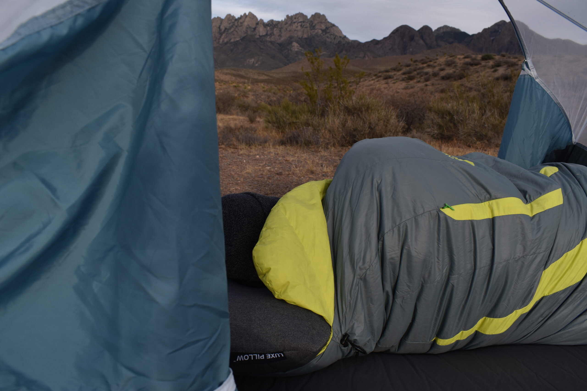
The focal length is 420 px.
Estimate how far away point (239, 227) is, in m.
1.085
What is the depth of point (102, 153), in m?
0.732
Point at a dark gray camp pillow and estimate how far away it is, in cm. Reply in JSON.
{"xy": [270, 332], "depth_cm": 95.5}
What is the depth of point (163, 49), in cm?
75.2
